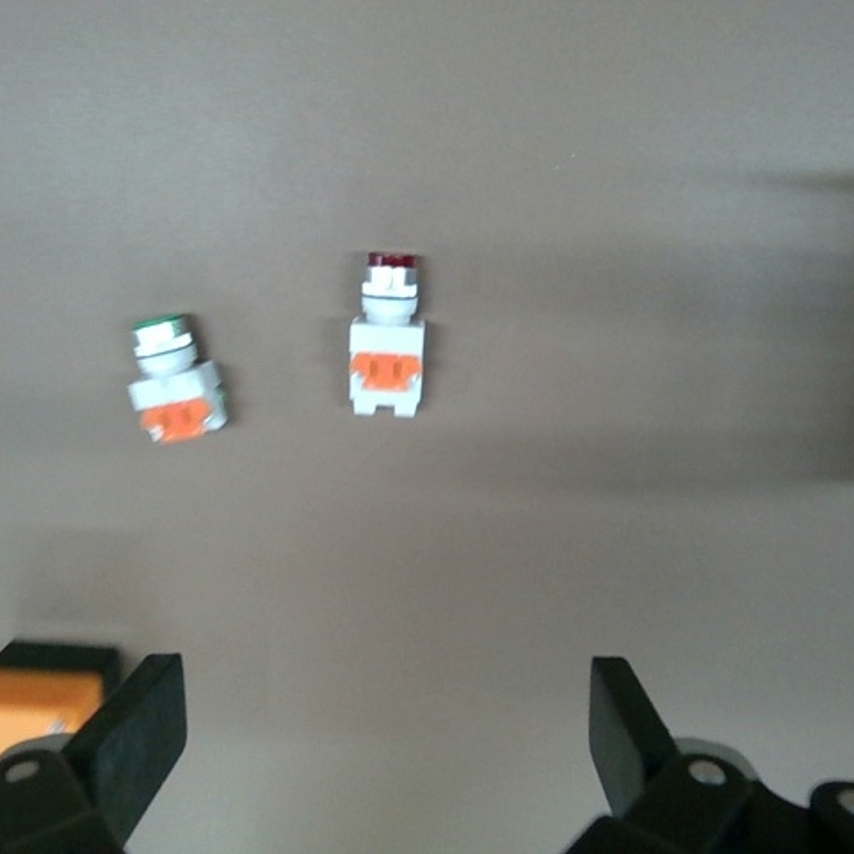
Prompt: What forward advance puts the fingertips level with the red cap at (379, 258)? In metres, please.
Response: 0.189 m

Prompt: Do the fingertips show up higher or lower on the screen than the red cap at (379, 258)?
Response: lower

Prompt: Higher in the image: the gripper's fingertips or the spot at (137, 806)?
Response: the gripper's fingertips

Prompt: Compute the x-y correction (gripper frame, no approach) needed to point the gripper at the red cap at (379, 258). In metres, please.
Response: left: 0.015 m, up: 0.133 m

